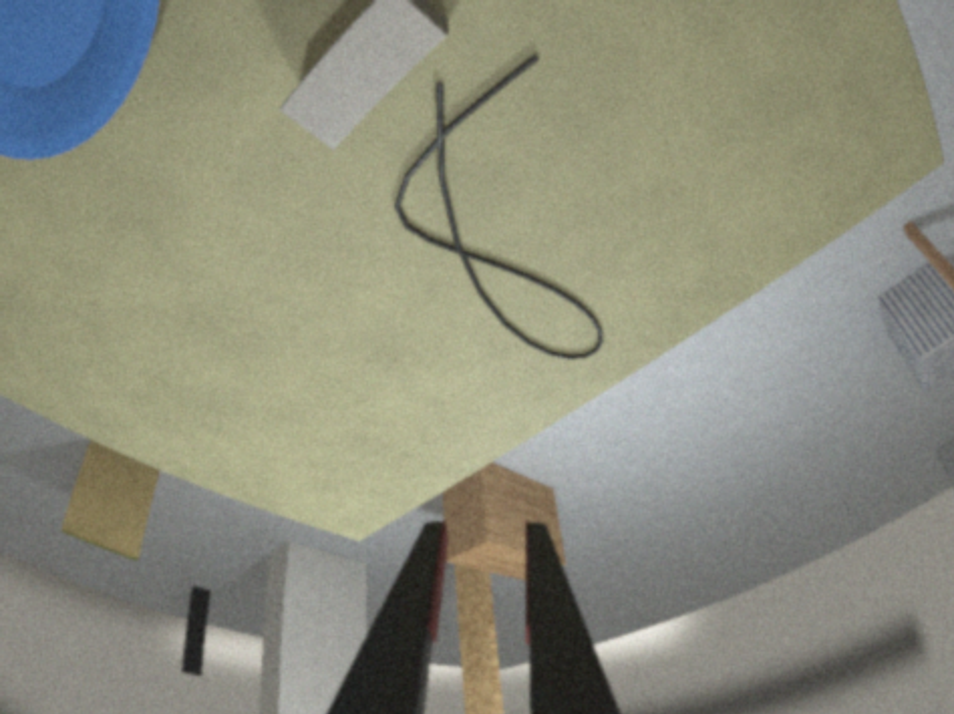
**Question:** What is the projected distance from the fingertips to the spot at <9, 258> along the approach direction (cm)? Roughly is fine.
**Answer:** 14 cm

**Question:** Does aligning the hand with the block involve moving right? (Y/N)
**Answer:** N

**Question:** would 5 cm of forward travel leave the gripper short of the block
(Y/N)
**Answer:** Y

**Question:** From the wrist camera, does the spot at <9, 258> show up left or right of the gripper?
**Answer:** left

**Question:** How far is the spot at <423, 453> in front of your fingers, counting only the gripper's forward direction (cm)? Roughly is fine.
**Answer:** 25 cm

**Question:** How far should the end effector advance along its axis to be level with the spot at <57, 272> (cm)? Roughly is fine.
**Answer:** 16 cm

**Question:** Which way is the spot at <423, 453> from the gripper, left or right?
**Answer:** left

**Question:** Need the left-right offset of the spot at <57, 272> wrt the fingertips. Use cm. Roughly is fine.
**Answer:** left: 31 cm

